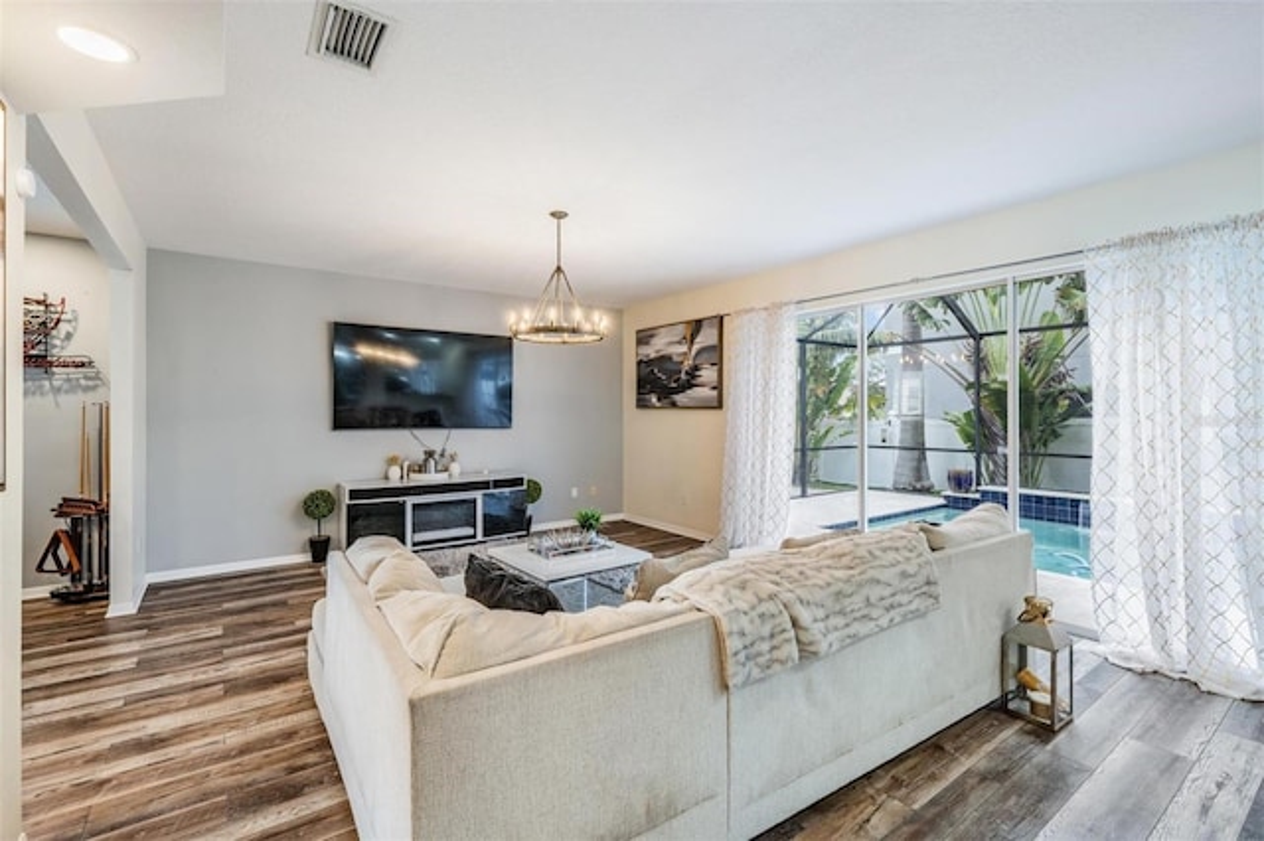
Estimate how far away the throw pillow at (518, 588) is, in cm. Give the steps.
Endpoints: (466, 564), (561, 611)
Actual span ≈ 38.0 cm
Apparent span = √((561 − 466)² + (611 − 564)²) = 106 px
Focal length ≈ 550 px
Distance from the camera = focal length × actual span / apparent span = 550 × 38.0 / 106 = 197.2 cm
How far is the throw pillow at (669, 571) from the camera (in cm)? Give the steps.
Endpoints: (625, 593), (724, 538)
Actual span ≈ 42.9 cm
Apparent span = √((724 − 625)² + (593 − 538)²) = 113 px
Distance from the camera = focal length × actual span / apparent span = 550 × 42.9 / 113 = 208.8 cm
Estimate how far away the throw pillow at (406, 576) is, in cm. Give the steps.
Endpoints: (367, 588), (438, 578)
Actual span ≈ 24.2 cm
Apparent span = √((438 − 367)² + (588 − 578)²) = 72 px
Distance from the camera = focal length × actual span / apparent span = 550 × 24.2 / 72 = 184.9 cm
